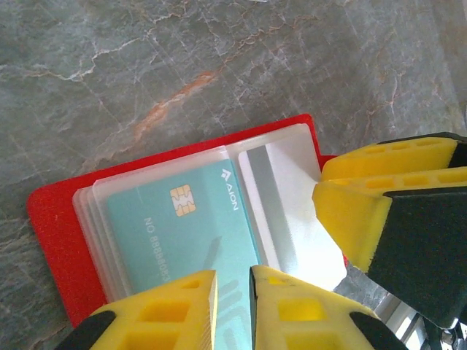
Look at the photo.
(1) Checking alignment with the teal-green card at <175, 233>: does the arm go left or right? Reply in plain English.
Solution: To grasp the teal-green card at <175, 233>, the jaws have to slide left.
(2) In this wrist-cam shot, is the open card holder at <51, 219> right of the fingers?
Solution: No
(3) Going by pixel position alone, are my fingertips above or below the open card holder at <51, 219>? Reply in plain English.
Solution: The fingertips appear below the open card holder at <51, 219> in the photo.
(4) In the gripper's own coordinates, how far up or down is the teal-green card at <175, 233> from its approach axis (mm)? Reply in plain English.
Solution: In the gripper frame, the vertical correction needed to align with the teal-green card at <175, 233> is 5 mm up.
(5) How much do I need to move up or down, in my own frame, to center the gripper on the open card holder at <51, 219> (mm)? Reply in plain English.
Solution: The gripper's vertical error to the open card holder at <51, 219>, expressed in its own frame, is 18 mm up.
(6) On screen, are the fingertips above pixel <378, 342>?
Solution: Yes.
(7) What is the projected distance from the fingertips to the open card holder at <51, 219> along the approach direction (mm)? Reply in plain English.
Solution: The forward distance from the fingertips along the tool axis to the open card holder at <51, 219> is 8 mm.
